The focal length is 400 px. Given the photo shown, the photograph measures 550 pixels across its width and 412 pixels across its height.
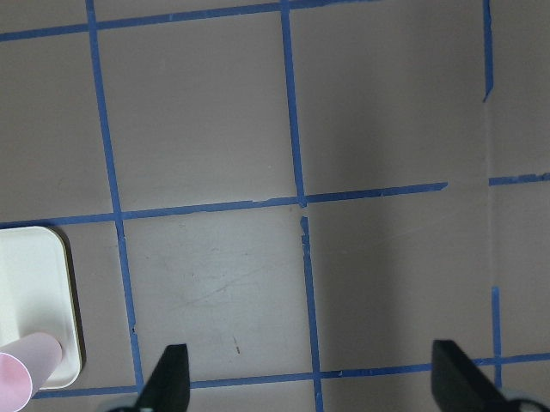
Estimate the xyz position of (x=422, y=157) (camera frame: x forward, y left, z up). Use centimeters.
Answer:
(50.4, -18.3, 6.4)

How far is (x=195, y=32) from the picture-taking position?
1.623 ft

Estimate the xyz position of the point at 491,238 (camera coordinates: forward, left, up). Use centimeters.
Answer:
(51.3, -27.6, -3.9)

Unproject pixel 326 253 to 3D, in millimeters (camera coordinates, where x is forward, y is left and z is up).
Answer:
(521, -65, -60)

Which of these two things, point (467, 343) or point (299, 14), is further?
point (467, 343)

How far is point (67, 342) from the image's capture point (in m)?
0.537

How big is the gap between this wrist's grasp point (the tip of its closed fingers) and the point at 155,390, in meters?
0.066

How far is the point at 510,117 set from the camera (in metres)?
0.496

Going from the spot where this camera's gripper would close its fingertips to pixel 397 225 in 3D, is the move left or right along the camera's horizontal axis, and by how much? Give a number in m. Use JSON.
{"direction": "right", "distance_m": 0.142}

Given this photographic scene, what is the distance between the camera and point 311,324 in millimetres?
531

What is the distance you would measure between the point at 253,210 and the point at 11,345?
0.339 meters

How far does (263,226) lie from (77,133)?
10.50 inches

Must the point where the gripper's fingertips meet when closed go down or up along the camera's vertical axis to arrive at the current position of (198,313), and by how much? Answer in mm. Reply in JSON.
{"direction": "down", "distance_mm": 85}

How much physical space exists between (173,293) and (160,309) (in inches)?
1.14

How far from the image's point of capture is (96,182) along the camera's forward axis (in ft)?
1.700

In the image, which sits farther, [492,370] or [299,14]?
[492,370]

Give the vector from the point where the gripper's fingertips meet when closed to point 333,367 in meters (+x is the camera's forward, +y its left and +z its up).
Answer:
(0.377, -0.064, -0.159)

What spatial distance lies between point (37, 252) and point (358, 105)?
18.11 inches

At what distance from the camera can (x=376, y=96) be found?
49.8 cm

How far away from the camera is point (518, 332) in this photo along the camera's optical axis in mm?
525

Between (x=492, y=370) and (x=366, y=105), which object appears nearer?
(x=366, y=105)

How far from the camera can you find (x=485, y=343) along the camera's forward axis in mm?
528

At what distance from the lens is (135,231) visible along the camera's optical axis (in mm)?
524

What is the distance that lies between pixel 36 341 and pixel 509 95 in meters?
0.673

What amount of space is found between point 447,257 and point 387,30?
11.70 inches
